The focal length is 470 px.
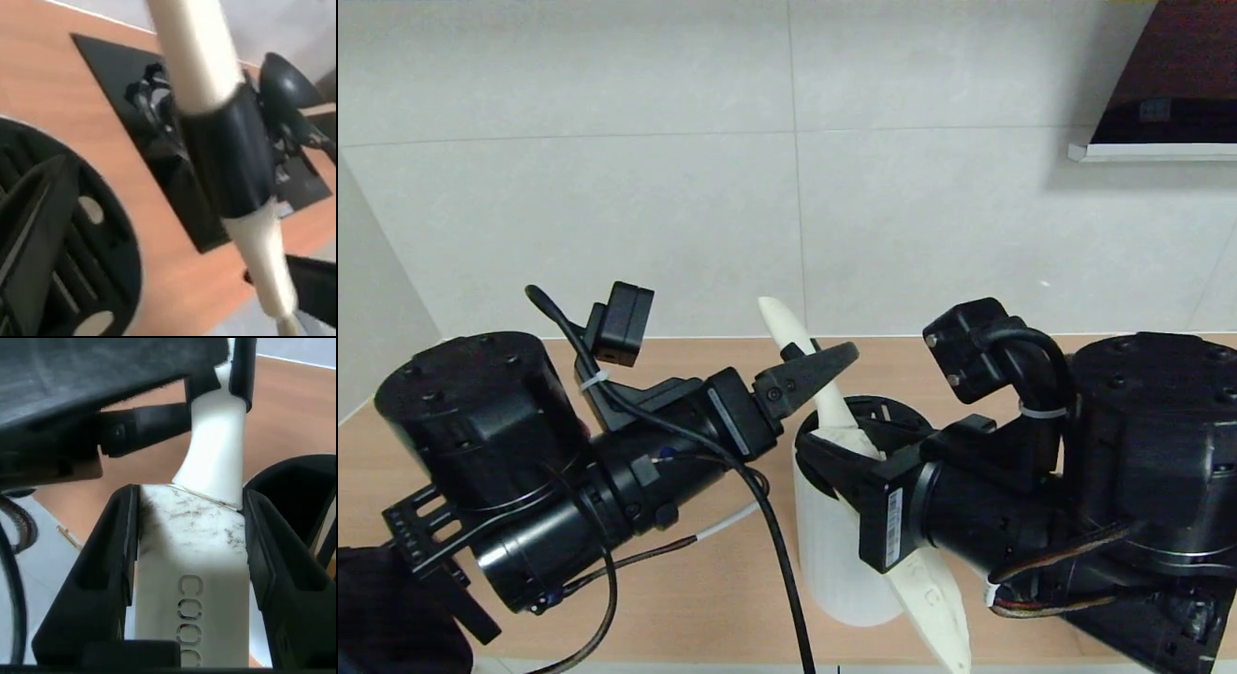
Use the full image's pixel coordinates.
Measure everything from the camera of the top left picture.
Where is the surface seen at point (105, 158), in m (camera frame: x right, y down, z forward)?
(-0.090, -0.014, 0.694)

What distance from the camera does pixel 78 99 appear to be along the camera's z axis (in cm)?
74.4

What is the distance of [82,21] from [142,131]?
251mm

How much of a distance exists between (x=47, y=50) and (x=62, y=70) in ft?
0.135

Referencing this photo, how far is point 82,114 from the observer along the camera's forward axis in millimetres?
728

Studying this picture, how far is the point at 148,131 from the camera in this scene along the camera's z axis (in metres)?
0.825

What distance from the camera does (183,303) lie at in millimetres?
634

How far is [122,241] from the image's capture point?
283 millimetres

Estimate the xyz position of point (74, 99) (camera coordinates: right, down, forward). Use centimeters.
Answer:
(-14.2, -10.4, 73.4)

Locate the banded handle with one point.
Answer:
(226, 153)

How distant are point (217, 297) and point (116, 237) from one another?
457 millimetres

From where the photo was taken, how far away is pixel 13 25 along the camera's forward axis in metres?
0.739

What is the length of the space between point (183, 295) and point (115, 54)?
479 mm

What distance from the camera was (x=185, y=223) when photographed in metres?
0.742

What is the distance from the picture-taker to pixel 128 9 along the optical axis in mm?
957
